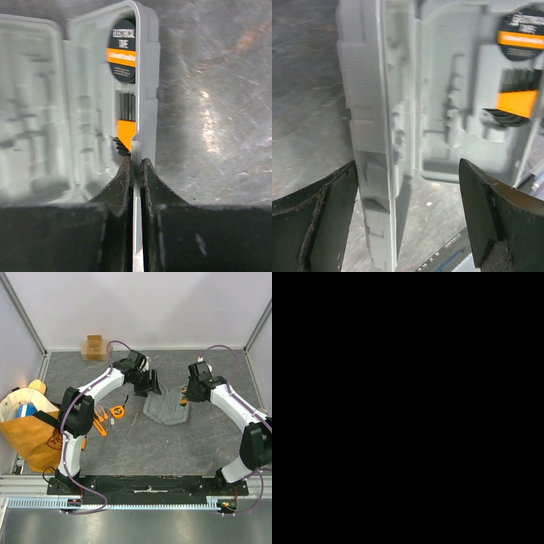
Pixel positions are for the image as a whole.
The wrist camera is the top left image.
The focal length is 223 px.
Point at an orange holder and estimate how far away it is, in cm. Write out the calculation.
Position in the image: (124, 131)
Edge pixels: (126, 120), (126, 147)
Apparent span = 147 - 120 = 27 px
Actual span ≈ 2.2 cm
Depth = focal length · actual span / apparent span = 223 · 2.2 / 27 = 18.2 cm
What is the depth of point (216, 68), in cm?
22.1
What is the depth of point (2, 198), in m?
0.230
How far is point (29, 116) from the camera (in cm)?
23.6
